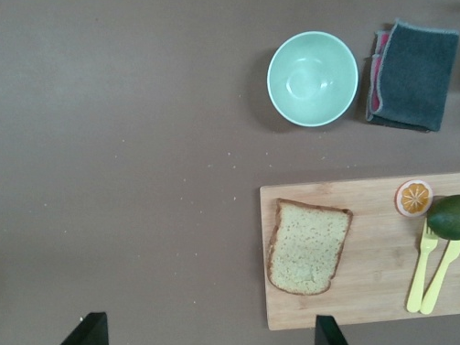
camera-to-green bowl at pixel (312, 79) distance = 501mm
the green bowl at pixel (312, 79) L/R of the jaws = right
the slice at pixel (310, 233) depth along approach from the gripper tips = 357mm
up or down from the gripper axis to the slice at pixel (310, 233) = down
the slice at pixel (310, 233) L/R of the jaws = right
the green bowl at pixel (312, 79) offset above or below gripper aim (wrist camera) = up: 183mm
